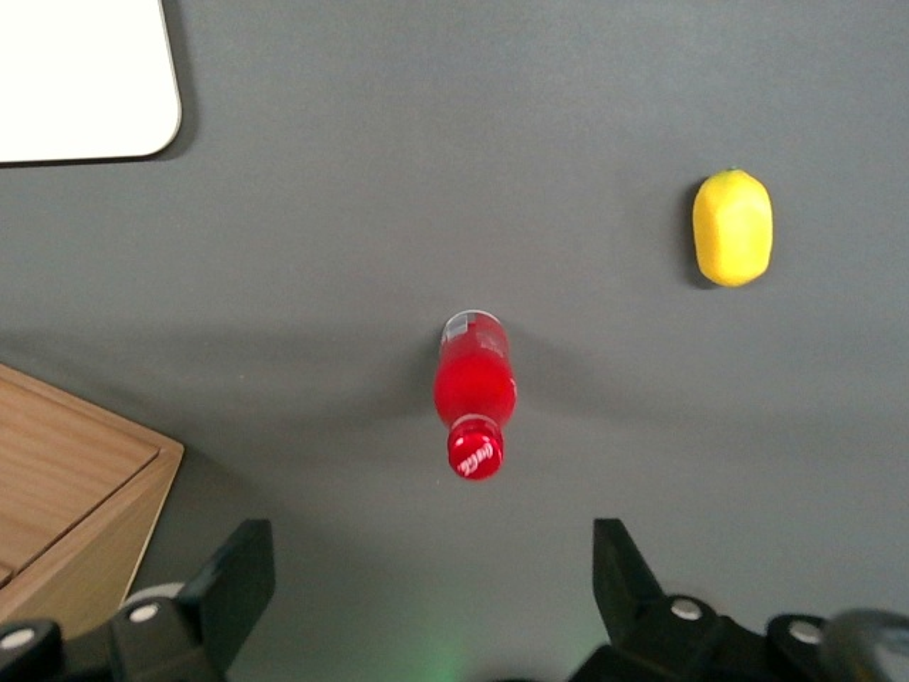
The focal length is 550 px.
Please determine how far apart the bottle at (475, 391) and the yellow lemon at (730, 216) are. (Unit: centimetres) 22cm
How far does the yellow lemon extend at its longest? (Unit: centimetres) 8cm
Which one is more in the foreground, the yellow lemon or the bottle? The bottle
